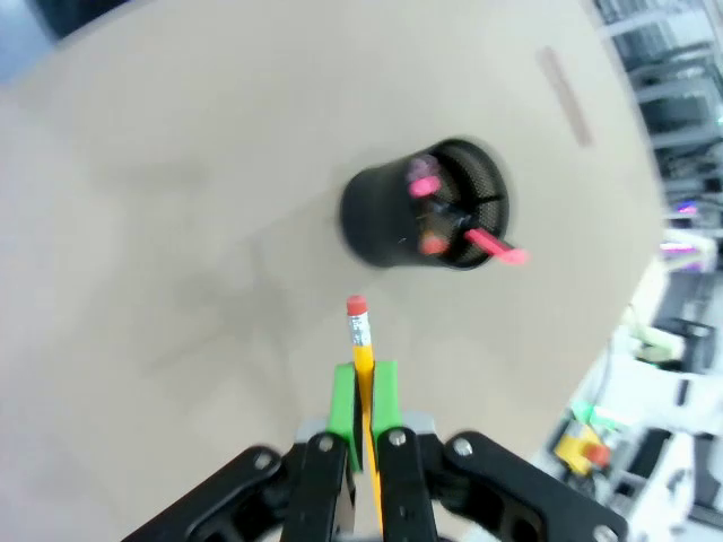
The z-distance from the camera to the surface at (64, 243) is 22.2 cm.
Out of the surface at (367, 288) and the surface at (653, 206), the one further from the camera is the surface at (653, 206).
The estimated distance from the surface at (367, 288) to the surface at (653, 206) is 56.3 cm.
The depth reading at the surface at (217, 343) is 27.7 cm.
